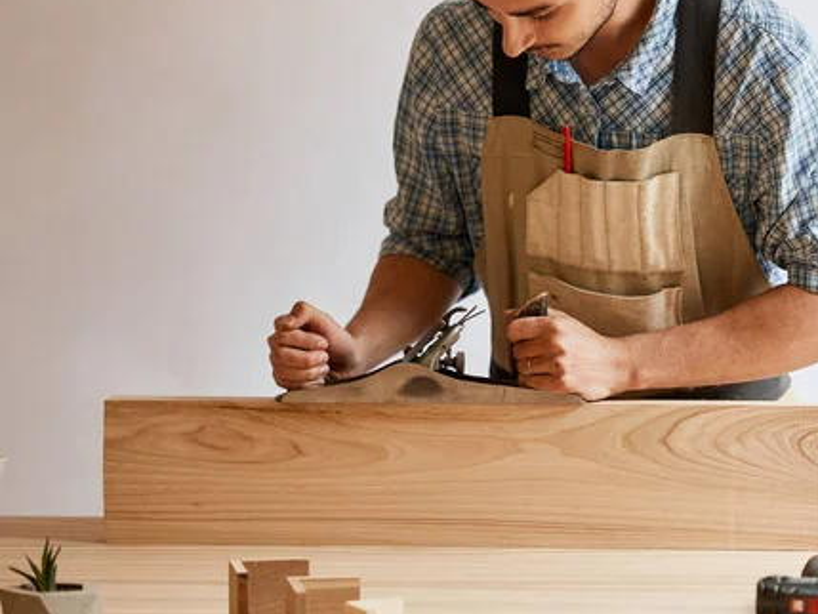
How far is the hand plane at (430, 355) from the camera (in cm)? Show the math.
Edge pixels: (276, 399), (583, 403)
Physical size: about 35.5 cm
Apparent size = sqrt((583 - 276)^2 + (403 - 399)^2) = 307 px
Focal length: about 2460 px
Distance from the camera = focal length * physical size / apparent size = 2460 * 35.5 / 307 = 284.5 cm
